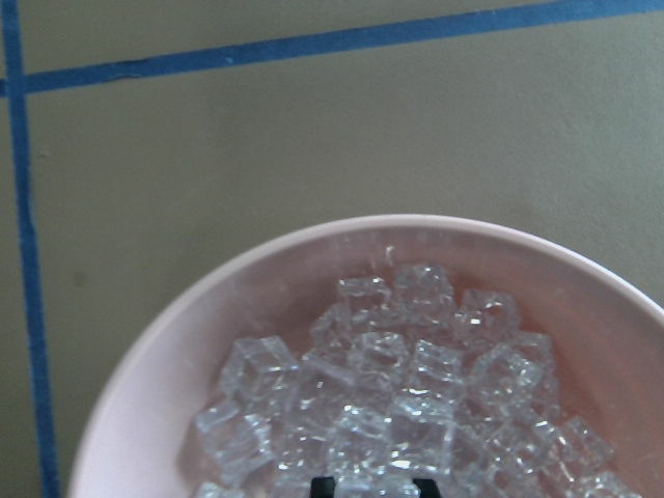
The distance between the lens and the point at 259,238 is 23.9cm.
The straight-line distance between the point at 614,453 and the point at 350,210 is 15.0cm.
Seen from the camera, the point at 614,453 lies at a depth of 18.6cm.
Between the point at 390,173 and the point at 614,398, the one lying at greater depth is the point at 390,173.
